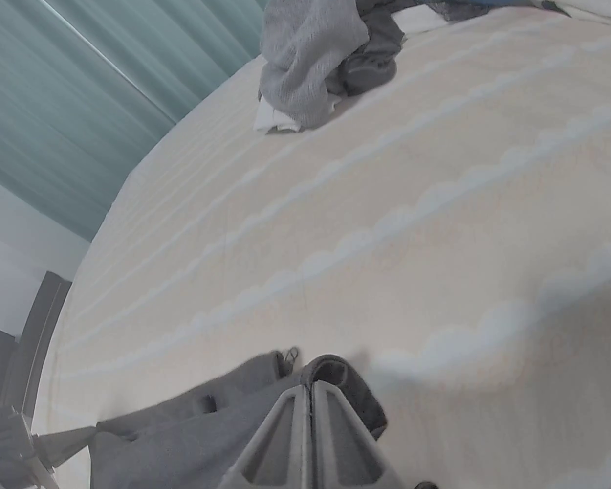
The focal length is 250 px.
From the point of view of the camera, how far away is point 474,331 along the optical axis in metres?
0.093

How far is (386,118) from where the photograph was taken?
201 millimetres

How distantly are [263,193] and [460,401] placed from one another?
0.727 ft

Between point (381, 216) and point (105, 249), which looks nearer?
point (381, 216)

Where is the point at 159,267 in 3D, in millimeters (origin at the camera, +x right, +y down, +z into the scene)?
(-191, 28, 303)

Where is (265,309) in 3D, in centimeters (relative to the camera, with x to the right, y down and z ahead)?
(-2.7, 4.3, 16.5)

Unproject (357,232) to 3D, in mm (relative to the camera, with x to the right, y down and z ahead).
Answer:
(32, -8, 156)

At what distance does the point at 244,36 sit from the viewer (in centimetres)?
106.7

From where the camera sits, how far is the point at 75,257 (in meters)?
1.839

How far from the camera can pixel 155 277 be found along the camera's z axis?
296mm

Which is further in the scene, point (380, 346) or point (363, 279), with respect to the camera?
point (363, 279)

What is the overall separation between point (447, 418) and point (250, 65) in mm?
1126

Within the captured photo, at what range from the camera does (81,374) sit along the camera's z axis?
12.43 inches

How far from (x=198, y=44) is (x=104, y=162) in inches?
41.69

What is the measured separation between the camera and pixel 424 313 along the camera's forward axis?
110 mm

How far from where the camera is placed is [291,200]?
0.212m

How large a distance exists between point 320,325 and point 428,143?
0.142 meters

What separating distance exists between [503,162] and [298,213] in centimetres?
14.4

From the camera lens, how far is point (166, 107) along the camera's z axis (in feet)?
4.218

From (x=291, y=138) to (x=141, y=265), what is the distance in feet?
0.962

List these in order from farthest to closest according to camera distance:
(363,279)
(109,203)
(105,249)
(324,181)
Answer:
(109,203), (105,249), (324,181), (363,279)

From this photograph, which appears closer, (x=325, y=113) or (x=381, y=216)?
(x=381, y=216)

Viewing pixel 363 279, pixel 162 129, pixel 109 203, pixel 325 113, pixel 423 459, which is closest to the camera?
pixel 423 459
